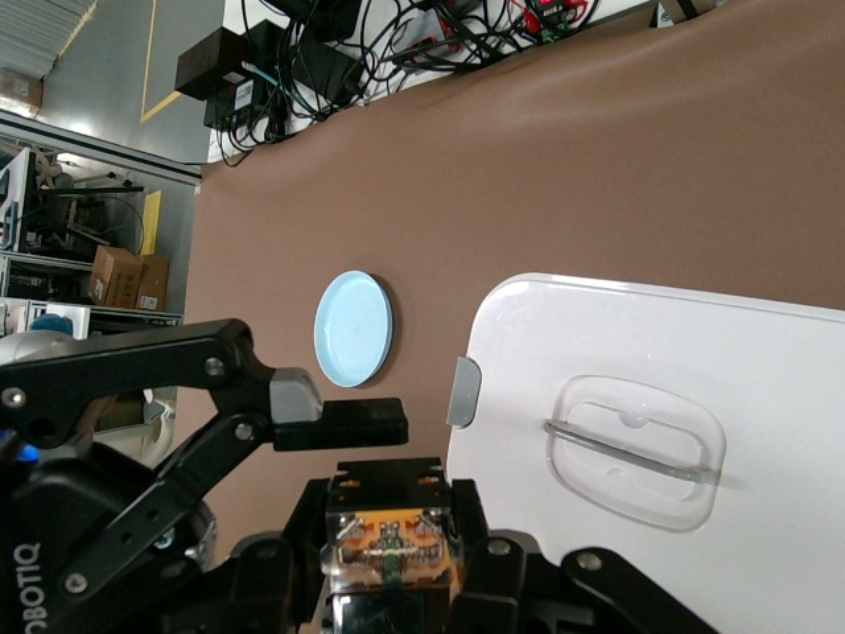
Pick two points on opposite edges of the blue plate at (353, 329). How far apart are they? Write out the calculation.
Real size ≈ 18.1 cm
Opposite edges: (353, 271), (353, 386)
Size in pixels = 386 − 271 = 115 px
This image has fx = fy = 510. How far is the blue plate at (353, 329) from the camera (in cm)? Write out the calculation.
Distance = focal length × real size / size in pixels = 510 × 18.1 / 115 = 80.3 cm
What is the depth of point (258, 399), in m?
0.144
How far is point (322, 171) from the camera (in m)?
0.932
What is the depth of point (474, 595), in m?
0.093
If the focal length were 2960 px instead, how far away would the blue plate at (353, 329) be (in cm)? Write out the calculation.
Distance = focal length × real size / size in pixels = 2960 × 18.1 / 115 = 465.9 cm
